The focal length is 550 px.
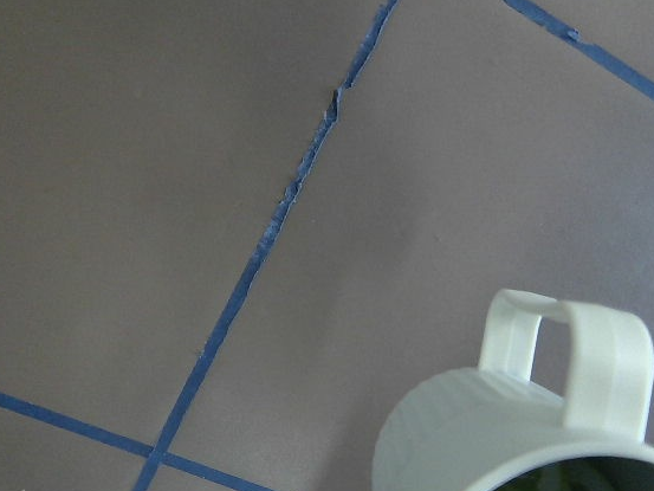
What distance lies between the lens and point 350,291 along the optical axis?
39.1cm

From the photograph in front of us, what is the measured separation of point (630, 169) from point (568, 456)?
1.054 feet

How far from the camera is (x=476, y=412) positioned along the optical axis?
16.9 cm

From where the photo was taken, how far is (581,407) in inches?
5.91

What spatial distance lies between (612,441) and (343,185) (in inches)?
10.06

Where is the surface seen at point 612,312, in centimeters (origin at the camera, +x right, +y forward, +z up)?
(8.4, 15.9, -2.0)

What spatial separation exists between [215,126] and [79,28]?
0.314 feet

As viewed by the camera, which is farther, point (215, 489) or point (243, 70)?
point (215, 489)

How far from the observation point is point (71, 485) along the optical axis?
0.399 meters

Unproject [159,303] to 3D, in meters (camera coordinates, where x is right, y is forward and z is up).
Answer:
(-0.114, 0.377, -0.039)

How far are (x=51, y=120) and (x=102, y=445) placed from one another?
0.737ft

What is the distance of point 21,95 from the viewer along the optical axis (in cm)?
33.9

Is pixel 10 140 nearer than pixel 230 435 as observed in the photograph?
Yes

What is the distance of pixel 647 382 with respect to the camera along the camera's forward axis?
15.4cm

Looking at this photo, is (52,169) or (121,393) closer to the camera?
(52,169)

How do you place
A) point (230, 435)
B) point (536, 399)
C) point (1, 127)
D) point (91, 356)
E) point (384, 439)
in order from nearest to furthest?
1. point (536, 399)
2. point (384, 439)
3. point (1, 127)
4. point (91, 356)
5. point (230, 435)

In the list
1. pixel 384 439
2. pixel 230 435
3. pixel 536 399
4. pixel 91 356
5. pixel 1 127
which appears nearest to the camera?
pixel 536 399

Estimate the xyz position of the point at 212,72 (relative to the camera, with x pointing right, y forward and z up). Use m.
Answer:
(-0.072, 0.349, 0.109)

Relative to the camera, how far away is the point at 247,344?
1.284 ft

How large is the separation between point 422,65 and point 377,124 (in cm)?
4.8

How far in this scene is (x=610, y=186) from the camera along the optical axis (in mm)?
397

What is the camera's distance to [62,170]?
1.153 feet
